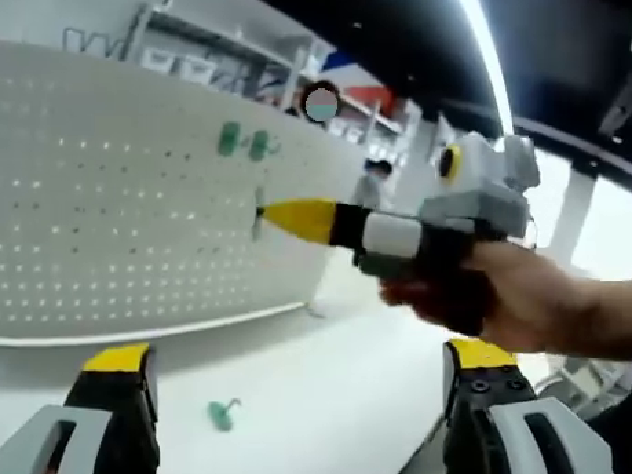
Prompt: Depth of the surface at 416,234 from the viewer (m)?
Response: 0.154

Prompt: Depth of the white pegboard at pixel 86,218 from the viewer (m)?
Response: 0.254

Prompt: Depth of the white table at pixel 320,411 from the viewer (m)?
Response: 0.378

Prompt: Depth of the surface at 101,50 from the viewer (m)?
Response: 1.609

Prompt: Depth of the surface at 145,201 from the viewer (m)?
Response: 0.303

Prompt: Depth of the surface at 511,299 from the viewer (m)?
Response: 0.163

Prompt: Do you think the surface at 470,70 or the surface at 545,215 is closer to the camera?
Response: surface at 470,70

